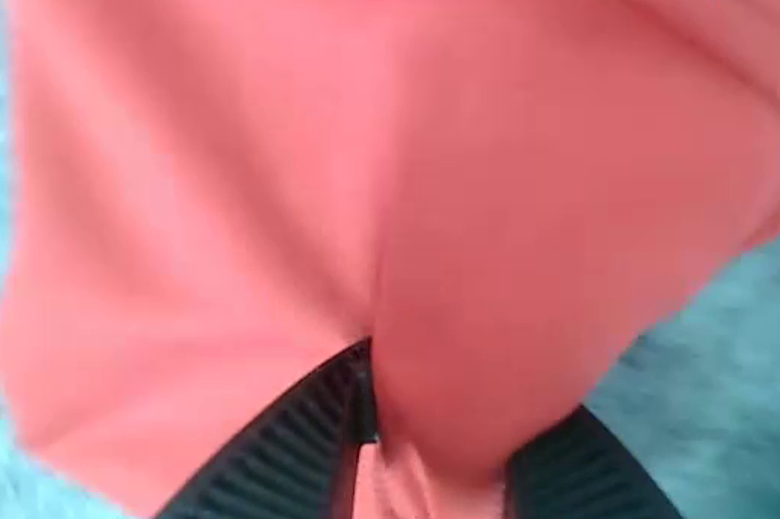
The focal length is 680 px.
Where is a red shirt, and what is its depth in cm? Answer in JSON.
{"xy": [435, 115], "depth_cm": 11.9}
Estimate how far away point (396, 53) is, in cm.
11.5
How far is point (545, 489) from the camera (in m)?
0.09
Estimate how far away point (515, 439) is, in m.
0.11
